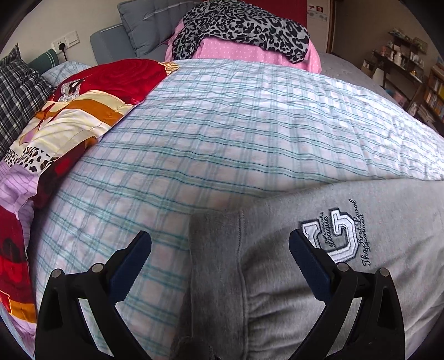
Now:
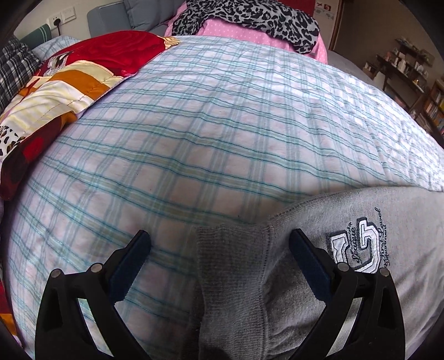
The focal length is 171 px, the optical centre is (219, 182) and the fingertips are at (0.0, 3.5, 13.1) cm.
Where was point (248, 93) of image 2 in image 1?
[238, 113]
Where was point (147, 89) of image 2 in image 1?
[154, 116]
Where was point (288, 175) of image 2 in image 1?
[267, 178]
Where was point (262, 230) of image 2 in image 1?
[234, 213]
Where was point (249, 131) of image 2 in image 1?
[237, 146]
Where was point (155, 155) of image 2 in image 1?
[164, 169]
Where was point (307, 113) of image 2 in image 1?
[290, 124]
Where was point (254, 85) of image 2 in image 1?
[244, 104]
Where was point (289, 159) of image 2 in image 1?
[268, 165]
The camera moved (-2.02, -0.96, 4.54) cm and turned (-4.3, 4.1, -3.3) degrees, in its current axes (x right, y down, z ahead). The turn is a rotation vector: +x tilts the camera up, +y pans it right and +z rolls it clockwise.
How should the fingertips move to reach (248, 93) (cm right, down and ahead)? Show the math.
Match in image 1: (238, 113)
Lens distortion: too large to triangulate
Depth by eye ~ 21.0 cm
Right of the camera ~ 3.9 cm
Down from the camera ~ -12.3 cm
Offset = (right, down, depth) - fingertips = (3.9, -12.3, 21.0) - (0.0, 3.5, 13.1) = (3.9, -15.8, 7.9) cm
Is that point where the fingertips would close? no
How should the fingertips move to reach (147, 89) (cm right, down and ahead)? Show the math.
Match in image 1: (154, 116)
Lens distortion: too large to triangulate
Depth by eye ~ 19.5 cm
Right of the camera ~ -10.0 cm
Down from the camera ~ -12.8 cm
Offset = (right, down, depth) - fingertips = (-10.0, -12.8, 19.5) - (0.0, 3.5, 13.1) = (-10.0, -16.3, 6.4) cm
Is that point where the fingertips would close? no
